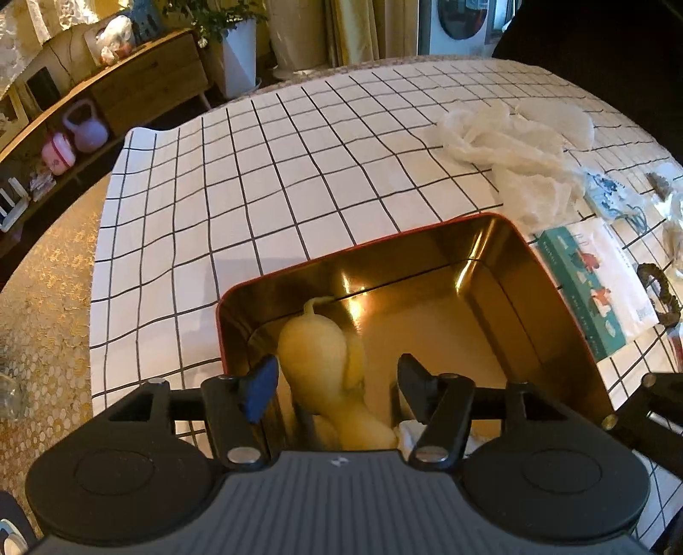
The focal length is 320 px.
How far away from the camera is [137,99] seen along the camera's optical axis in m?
0.985

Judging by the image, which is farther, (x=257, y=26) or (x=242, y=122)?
(x=257, y=26)

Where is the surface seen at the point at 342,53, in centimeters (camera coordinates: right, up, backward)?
(2.1, 106.7, -119.5)

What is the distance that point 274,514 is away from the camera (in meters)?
0.043

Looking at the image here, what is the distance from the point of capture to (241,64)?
1.196m

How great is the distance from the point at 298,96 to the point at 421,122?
175 mm

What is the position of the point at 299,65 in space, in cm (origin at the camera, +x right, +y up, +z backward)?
(-19.5, 109.9, -132.2)

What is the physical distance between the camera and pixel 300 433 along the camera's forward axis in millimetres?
175

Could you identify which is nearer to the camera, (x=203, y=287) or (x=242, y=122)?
(x=203, y=287)

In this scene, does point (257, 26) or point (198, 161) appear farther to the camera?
point (257, 26)

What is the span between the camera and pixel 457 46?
4.458 feet

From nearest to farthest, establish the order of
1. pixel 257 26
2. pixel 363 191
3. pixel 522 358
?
1. pixel 522 358
2. pixel 363 191
3. pixel 257 26

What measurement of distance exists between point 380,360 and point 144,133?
0.429 m

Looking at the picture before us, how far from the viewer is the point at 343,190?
275mm

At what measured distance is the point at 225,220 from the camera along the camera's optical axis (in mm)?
270

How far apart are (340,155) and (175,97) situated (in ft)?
4.201

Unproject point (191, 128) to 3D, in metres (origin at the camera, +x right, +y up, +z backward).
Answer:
(-0.202, 0.215, -0.370)

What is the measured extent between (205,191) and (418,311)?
0.233m

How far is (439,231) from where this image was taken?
175mm

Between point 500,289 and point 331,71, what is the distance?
0.425m

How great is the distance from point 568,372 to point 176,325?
26.4 cm

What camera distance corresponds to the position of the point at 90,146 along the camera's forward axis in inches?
38.71

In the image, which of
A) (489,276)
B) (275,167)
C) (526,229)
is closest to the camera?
(489,276)
